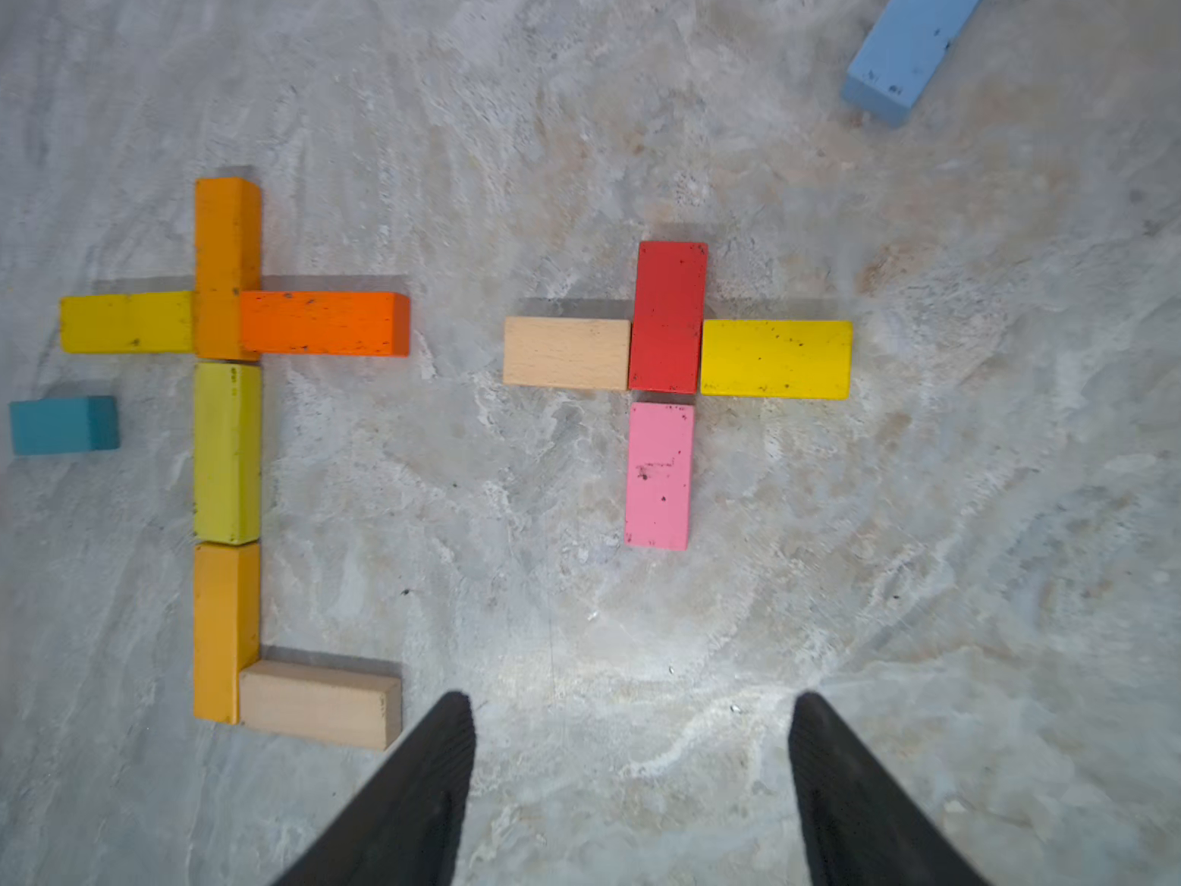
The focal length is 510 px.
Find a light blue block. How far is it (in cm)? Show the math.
Location: (912, 45)
Edges: (881, 14), (946, 55)
Size in pixels = √((946 - 881)² + (55 - 14)²) = 77 px
Real size ≈ 3.0 cm
Distance from the camera = focal length · real size / size in pixels = 510 · 3.0 / 77 = 19.9 cm
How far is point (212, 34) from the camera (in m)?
0.273
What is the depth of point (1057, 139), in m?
0.206
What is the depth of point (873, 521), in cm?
22.5
